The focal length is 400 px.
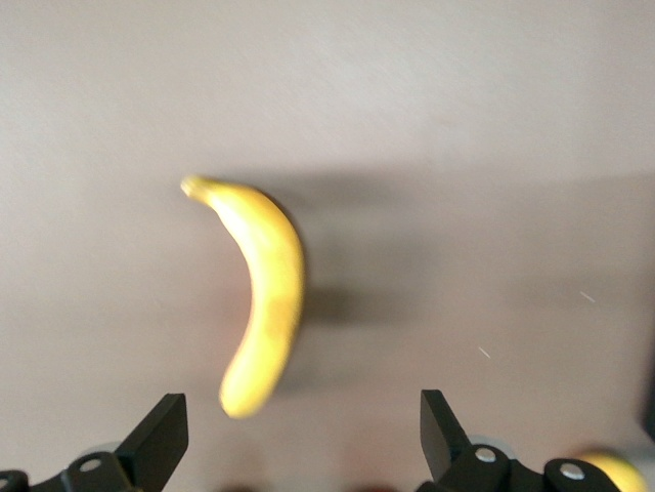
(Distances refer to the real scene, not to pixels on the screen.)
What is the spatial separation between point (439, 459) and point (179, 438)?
0.092 meters

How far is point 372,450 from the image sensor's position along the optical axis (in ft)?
1.172

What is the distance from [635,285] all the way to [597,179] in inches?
3.60

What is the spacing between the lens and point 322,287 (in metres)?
0.314

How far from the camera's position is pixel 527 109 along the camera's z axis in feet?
0.888

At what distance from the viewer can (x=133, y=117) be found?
28.3 cm

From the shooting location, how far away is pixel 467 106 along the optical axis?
27.2 cm

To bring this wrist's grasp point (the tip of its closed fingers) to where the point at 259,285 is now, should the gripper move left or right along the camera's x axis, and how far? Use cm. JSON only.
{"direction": "left", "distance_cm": 4.0}

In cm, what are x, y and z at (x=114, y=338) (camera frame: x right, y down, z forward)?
(-18.4, 7.5, 33.6)

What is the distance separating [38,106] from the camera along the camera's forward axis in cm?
28.3

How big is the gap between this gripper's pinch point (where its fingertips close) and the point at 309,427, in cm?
21.2

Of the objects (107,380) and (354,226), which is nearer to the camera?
(354,226)

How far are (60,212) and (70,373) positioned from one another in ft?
0.478

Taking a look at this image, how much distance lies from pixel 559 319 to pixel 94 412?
0.410 metres

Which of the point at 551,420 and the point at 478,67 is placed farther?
the point at 551,420

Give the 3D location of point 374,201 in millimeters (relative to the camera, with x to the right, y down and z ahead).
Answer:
(32, -36, 293)

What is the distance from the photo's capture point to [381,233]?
0.299 metres

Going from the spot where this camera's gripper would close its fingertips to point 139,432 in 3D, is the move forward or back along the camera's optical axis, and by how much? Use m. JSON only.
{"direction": "back", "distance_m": 0.044}

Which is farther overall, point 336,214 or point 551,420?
point 551,420

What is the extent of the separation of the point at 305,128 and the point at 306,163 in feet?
0.080

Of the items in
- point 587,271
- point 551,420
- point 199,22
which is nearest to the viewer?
point 199,22

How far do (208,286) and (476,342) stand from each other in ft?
0.728

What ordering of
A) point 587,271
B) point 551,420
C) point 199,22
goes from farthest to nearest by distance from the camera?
point 551,420, point 587,271, point 199,22

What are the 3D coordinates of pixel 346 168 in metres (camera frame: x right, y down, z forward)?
(0.011, -0.059, 0.287)

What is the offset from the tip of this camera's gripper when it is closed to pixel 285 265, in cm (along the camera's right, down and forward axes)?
(-2.1, -5.1, 11.3)

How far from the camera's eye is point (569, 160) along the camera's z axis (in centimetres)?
27.9

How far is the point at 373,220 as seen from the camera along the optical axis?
0.297 metres
